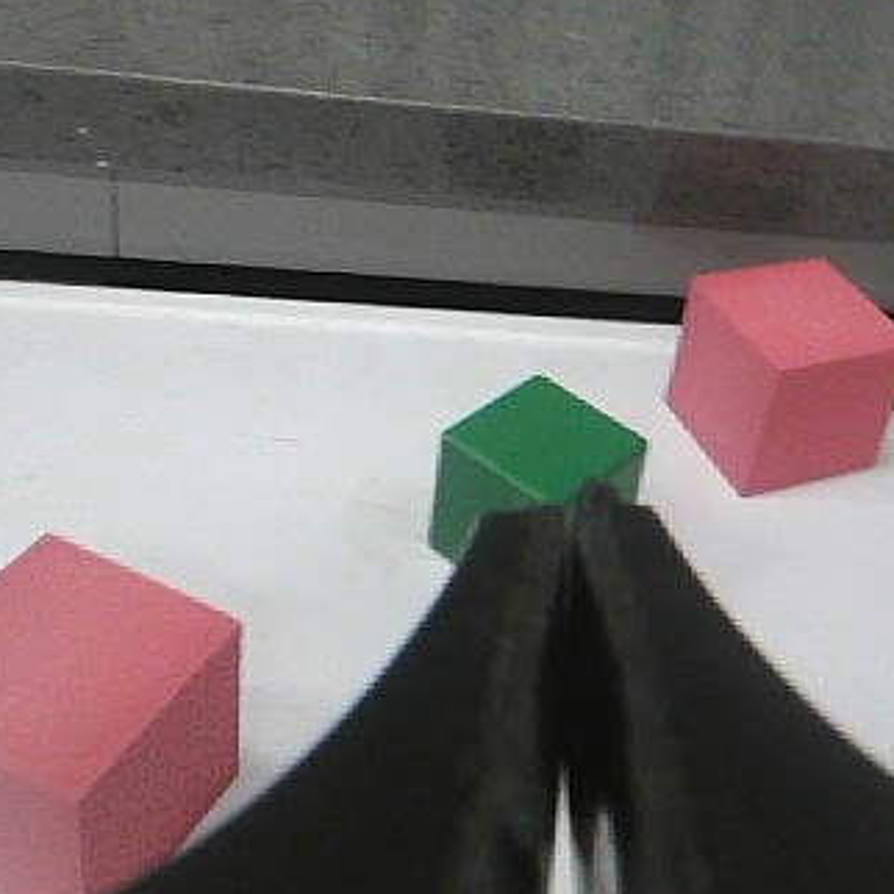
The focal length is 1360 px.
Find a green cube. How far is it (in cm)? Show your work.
Pixel: (537, 442)
Endpoints: (438, 487), (622, 424)
Apparent size = √((622 − 438)² + (487 − 424)²) = 194 px
Real size ≈ 6.1 cm
Distance = focal length × real size / apparent size = 1360 × 6.1 / 194 = 42.8 cm
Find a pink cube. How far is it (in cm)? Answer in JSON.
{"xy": [54, 731], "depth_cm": 30.2}
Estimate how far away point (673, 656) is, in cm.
9.1
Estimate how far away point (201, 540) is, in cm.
43.4
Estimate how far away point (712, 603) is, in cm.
10.1
